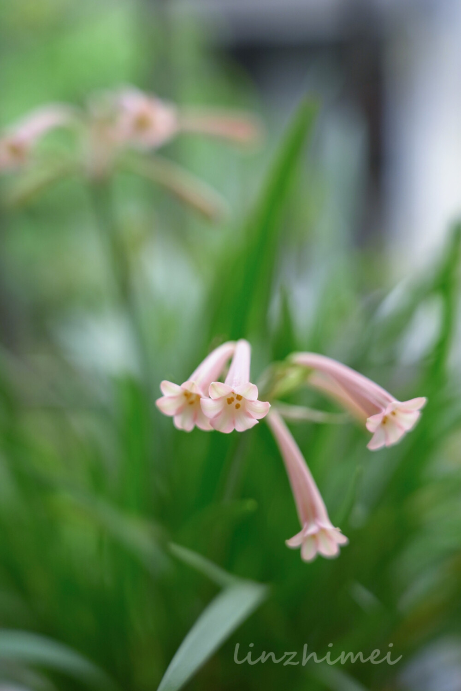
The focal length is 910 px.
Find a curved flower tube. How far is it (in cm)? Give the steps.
Position in the image: (305, 499)
Endpoints: (274, 410), (328, 558)
Apparent size = sqrt((328 - 274)^2 + (558 - 410)^2) = 158 px
True size ≈ 4.8 cm
Depth = focal length * true size / apparent size = 910 * 4.8 / 158 = 27.6 cm
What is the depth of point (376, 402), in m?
0.27
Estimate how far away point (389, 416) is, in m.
0.27
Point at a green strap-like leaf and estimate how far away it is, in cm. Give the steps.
Position in the image: (260, 240)
Endpoints: (229, 336), (307, 102)
Apparent size = sqrt((307 - 229)^2 + (336 - 102)^2) = 247 px
True size ≈ 9.5 cm
Depth = focal length * true size / apparent size = 910 * 9.5 / 247 = 35.0 cm
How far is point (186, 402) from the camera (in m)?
0.27
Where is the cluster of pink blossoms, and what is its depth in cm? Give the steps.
Position in the image: (249, 410)
Endpoints: (162, 383), (390, 445)
Apparent size = sqrt((390 - 162)^2 + (445 - 383)^2) = 236 px
True size ≈ 7.0 cm
Depth = focal length * true size / apparent size = 910 * 7.0 / 236 = 27.0 cm
